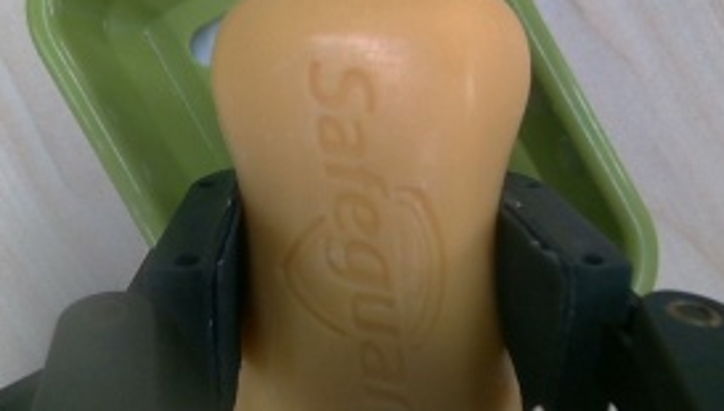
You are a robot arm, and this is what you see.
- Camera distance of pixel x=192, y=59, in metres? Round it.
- 0.14 m.
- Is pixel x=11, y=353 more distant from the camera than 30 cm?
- No.
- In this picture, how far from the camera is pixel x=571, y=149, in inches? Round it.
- 5 in.
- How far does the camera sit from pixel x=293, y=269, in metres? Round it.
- 0.08 m.
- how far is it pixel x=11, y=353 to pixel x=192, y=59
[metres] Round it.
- 0.09 m.
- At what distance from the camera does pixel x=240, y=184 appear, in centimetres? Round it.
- 9 cm.
